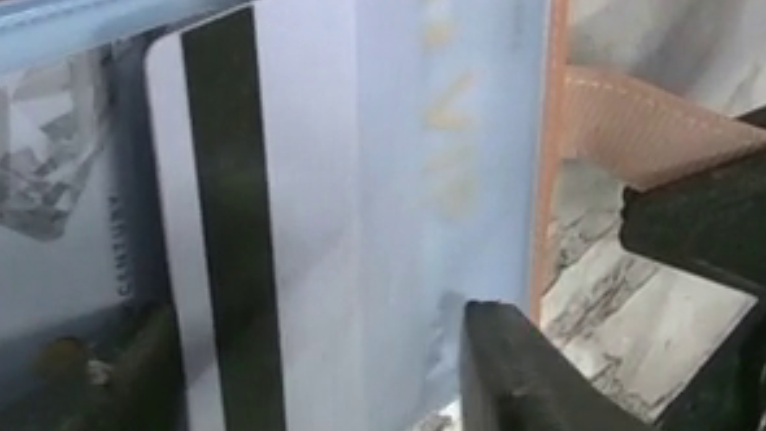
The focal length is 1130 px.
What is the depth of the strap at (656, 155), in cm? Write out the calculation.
Real size ≈ 1.9 cm
Edges: (644, 188), (679, 98)
Size in the image = √((679 - 644)² + (188 - 98)²) = 97 px
Distance from the camera = focal length × real size / size in the image = 1130 × 1.9 / 97 = 22.1 cm
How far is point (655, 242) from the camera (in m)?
0.222
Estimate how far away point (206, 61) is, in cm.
14.6
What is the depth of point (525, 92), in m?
0.207
